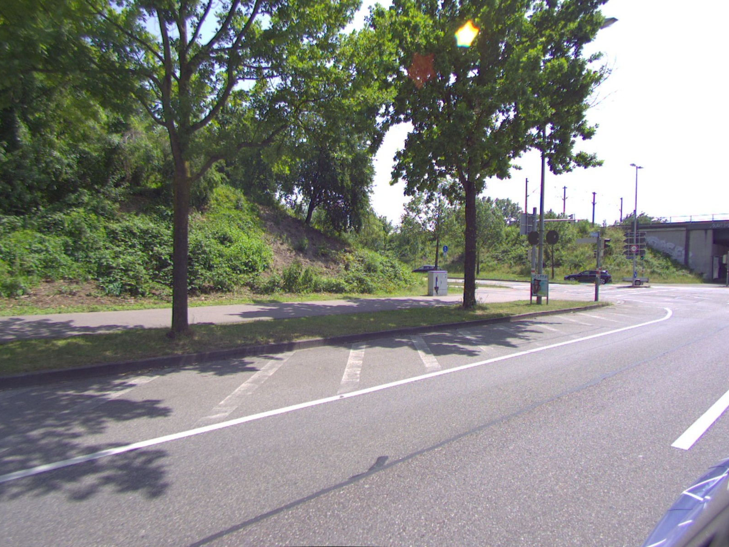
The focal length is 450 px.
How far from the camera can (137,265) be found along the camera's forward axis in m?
14.4

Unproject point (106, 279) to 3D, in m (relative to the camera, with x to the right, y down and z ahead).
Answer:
(-7.79, 0.19, 13.18)

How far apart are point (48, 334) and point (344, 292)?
484 inches

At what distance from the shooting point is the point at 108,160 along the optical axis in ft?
57.2

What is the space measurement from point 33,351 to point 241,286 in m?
9.61

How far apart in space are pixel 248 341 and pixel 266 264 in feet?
35.6

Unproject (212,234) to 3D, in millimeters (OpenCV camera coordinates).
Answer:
(-6266, -1542, 18252)

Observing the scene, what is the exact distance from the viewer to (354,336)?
381 inches

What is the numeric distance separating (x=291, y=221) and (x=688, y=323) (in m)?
18.3

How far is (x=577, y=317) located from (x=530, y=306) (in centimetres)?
207

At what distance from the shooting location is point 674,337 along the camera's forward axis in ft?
35.2

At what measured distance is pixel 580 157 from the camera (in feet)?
51.2

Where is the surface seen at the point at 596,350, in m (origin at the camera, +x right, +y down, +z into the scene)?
(4.31, 1.38, 8.76)

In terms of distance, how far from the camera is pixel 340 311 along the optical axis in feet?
44.5

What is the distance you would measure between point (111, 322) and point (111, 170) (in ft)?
33.7

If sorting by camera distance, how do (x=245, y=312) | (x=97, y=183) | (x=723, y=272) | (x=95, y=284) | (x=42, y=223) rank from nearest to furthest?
(x=245, y=312) < (x=95, y=284) < (x=42, y=223) < (x=97, y=183) < (x=723, y=272)

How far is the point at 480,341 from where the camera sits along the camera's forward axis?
962 centimetres

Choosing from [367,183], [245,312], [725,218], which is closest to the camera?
[245,312]

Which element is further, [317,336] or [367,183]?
[367,183]

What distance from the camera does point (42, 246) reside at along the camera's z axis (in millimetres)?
13096

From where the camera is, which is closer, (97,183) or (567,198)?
(97,183)

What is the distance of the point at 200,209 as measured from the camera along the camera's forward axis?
67.9 ft

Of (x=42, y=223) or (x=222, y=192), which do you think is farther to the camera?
(x=222, y=192)
